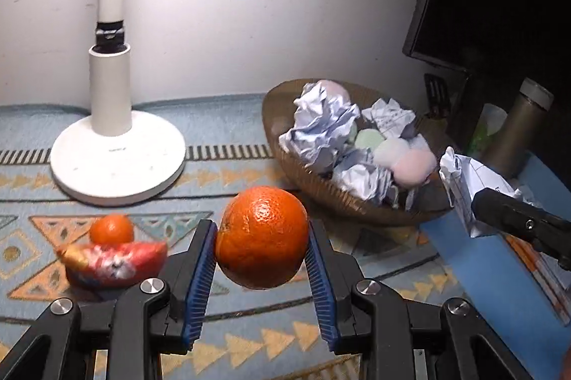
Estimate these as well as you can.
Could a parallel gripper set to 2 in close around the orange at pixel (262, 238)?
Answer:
yes
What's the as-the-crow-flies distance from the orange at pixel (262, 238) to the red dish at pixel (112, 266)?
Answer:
A straight line from the orange at pixel (262, 238) to the red dish at pixel (112, 266) would be 0.141 m long.
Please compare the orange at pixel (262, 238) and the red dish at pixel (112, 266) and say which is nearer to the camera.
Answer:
The orange at pixel (262, 238) and the red dish at pixel (112, 266) differ in depth, and the closer of them is the orange.
